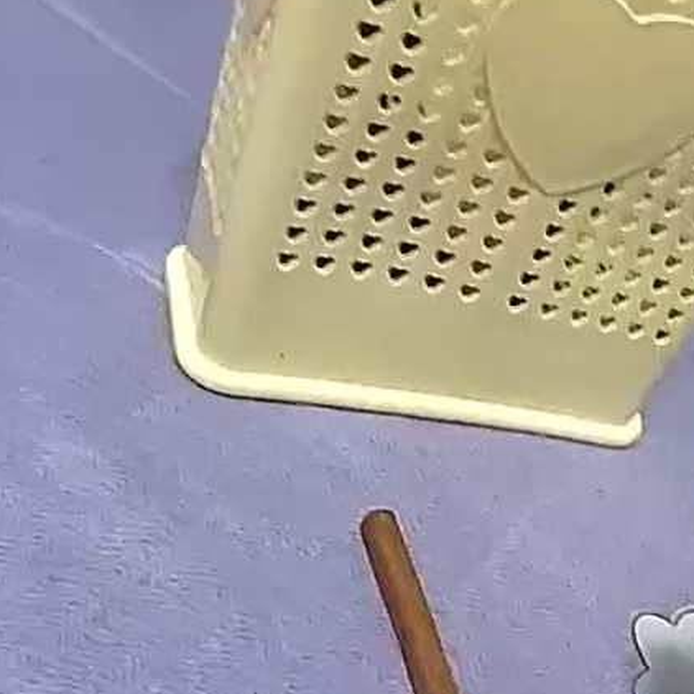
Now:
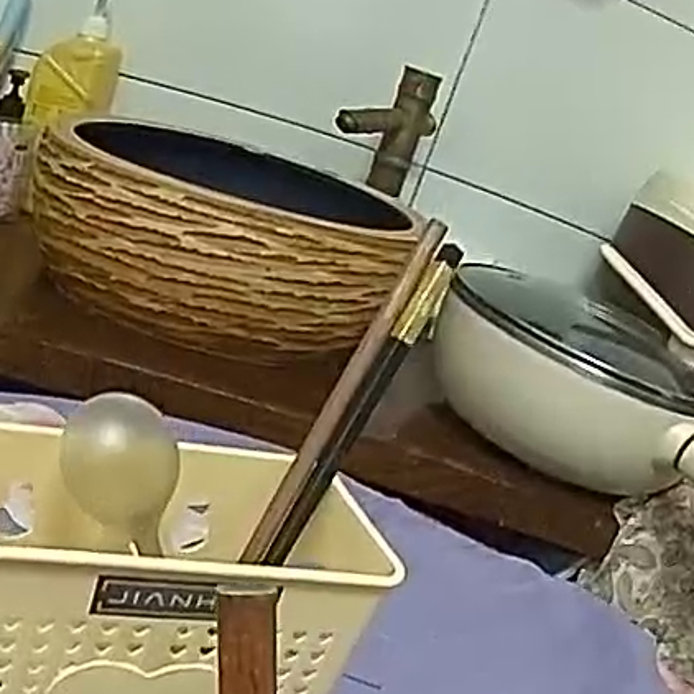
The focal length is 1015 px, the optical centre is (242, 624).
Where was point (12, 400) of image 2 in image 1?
out of view
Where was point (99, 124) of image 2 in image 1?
out of view
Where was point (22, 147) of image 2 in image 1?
out of view
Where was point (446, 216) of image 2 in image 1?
out of view
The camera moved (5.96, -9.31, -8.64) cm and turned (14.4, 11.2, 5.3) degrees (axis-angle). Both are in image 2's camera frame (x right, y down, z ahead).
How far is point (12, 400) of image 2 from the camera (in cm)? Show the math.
Match in image 1: out of view, so can't triangulate
Depth by eye ~ 66.0 cm
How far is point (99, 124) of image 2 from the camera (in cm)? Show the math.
Match in image 1: out of view, so can't triangulate
Depth by eye ~ 93.1 cm
